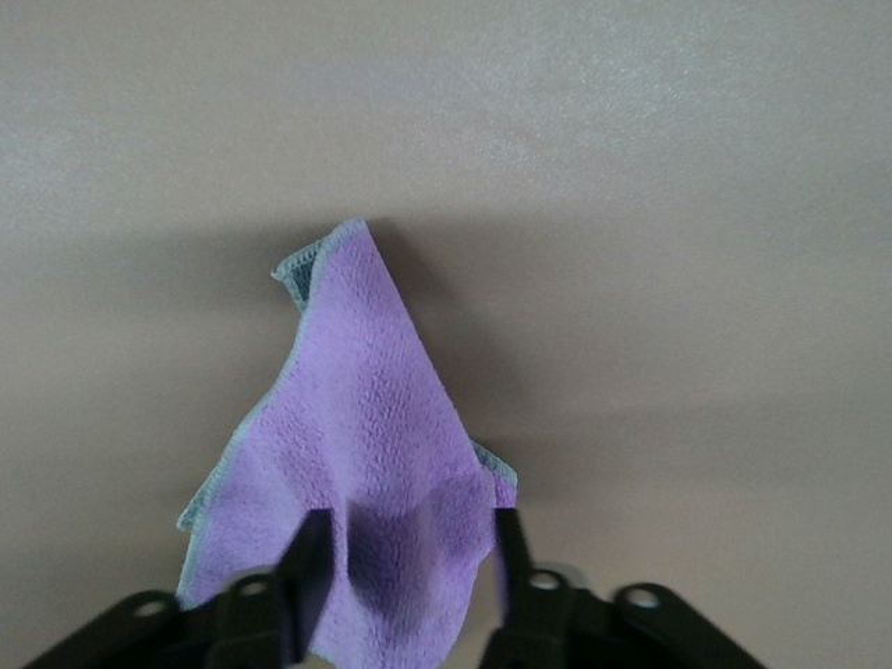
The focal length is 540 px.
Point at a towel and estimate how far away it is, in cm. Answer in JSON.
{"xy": [357, 435], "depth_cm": 16.7}
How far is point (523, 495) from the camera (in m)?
0.22
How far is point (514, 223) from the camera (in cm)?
18.8
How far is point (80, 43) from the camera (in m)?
0.18
